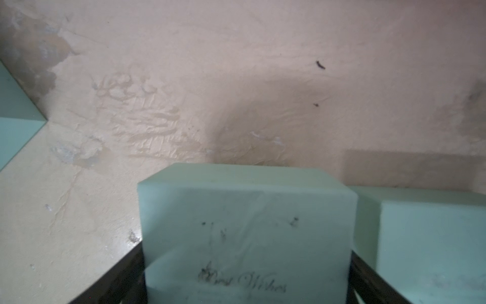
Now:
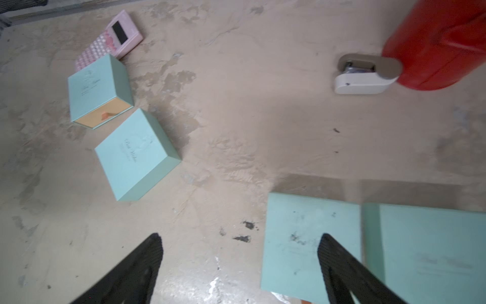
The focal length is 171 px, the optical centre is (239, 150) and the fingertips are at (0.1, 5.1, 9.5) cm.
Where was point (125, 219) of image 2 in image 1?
out of view
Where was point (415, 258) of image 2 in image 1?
[422, 281]
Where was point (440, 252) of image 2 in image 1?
[459, 271]
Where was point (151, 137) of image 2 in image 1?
out of view
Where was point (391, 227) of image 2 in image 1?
[392, 237]
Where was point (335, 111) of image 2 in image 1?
[322, 27]
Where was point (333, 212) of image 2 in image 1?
[294, 218]
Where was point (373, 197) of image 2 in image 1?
[361, 177]
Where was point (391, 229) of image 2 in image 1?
[392, 240]
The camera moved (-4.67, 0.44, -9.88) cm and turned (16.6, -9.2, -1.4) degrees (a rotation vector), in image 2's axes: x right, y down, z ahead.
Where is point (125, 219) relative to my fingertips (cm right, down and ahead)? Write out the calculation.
In image 1: out of view, so can't triangulate
Depth ≈ 26.7 cm
Right of the camera ≈ -18.0 cm
Down from the camera ≈ 10.0 cm
Offset = (right, down, depth) - fingertips = (-18.0, 10.0, 26.7) - (0.1, 5.1, 9.5) = (-18.1, 4.9, 17.2) cm
Is that point where the fingertips would close? no
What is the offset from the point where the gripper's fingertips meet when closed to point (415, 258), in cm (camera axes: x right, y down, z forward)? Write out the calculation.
In image 1: (422, 281)
Lens distortion: small
With the camera's turn undone = (422, 281) rotated by (-16.6, 9.2, 1.4) degrees = (600, 464)
Shift in y = 464 - 258 = 206 px
Pixels from centre = 464 - 150 = 314 px
Depth = (focal length × move down - pixels from centre × move ahead) / shift = (171 × 0.44 - 314 × (-9.88)) / 206 = (75.24 - (-3102.32)) / 206 = 3177.56 / 206 = 15.4 cm
Right of the camera ≈ 15.9 cm
Down from the camera ≈ 9.1 cm
Offset = (right, down, depth) - fingertips = (15.9, 9.1, 15.4) - (0.1, 5.1, 9.5) = (15.8, 4.0, 5.9) cm
Is that point where the fingertips would close? no
